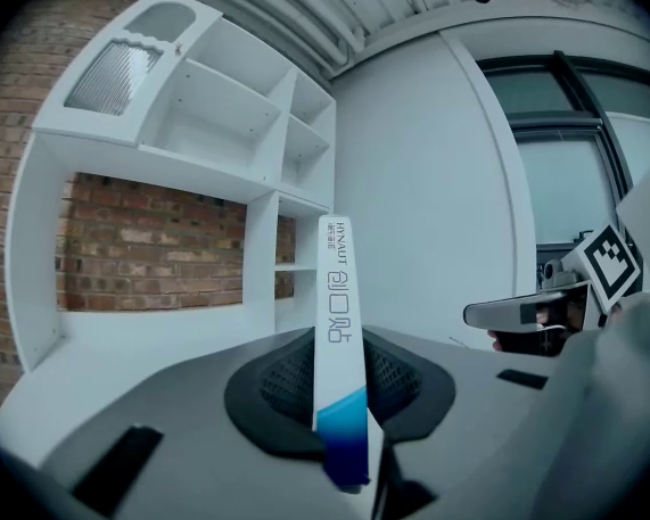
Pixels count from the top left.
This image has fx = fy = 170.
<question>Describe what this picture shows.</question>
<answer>A wide-angle view from a gripper shows a slim printed carton in front of it, with a white shelving unit against a brick wall on the left and a dark-framed window on the right.</answer>
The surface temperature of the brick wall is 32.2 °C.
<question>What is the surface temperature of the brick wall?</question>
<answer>The brick wall's surface temperature is 32.2 °C.</answer>
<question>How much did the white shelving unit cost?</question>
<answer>The photo doesn't show what the shelving unit cost, so I can't tell.</answer>
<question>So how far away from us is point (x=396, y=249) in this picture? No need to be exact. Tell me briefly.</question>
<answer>Somewhere near 88 centimetres.</answer>
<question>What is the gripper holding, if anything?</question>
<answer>It appears to be holding a narrow white carton with a blue end between its black fingers.</answer>
